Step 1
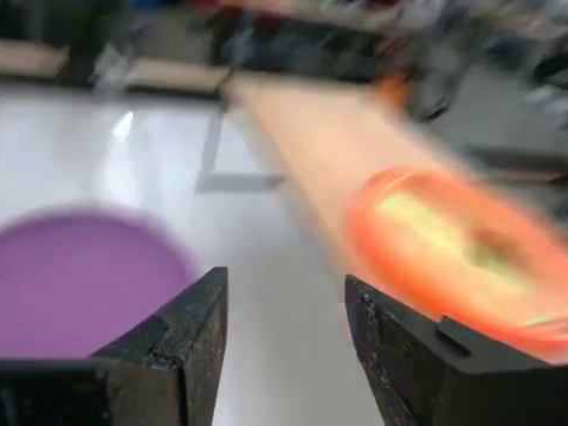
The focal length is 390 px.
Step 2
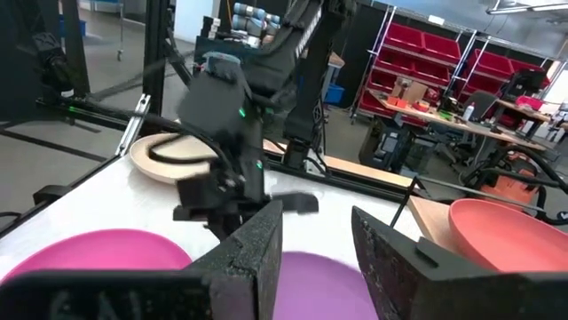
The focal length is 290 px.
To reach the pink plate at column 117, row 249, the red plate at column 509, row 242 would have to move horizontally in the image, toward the left.
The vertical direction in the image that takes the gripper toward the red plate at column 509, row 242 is down.
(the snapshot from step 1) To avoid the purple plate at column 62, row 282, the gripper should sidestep right.
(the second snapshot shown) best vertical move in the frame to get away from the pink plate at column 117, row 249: up
